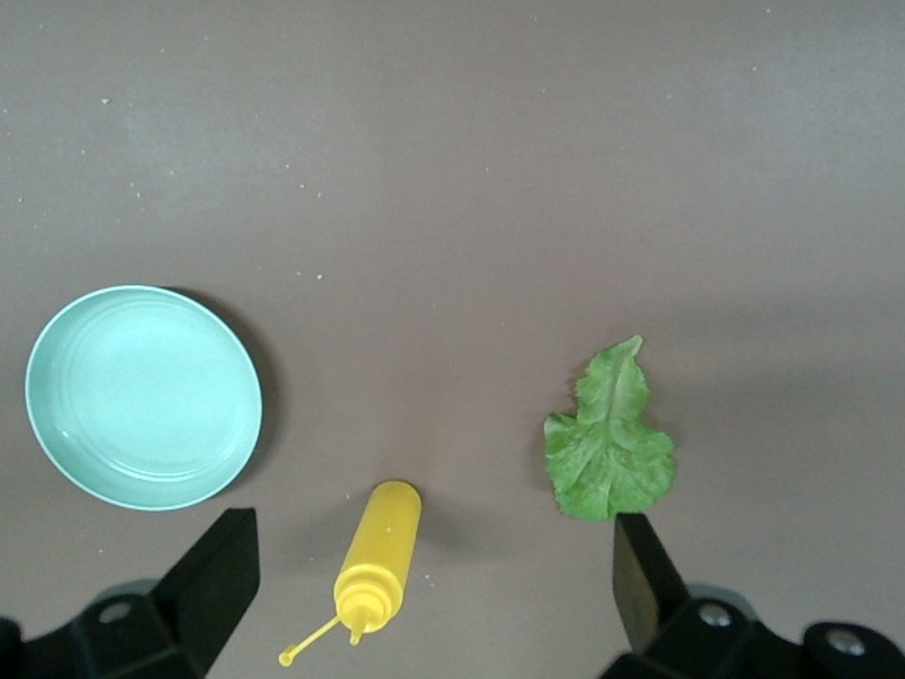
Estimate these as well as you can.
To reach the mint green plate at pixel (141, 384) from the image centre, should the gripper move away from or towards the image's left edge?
towards
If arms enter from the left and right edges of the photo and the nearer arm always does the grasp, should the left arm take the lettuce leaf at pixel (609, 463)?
no
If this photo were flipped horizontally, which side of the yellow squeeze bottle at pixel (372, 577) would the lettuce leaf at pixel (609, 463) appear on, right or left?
left
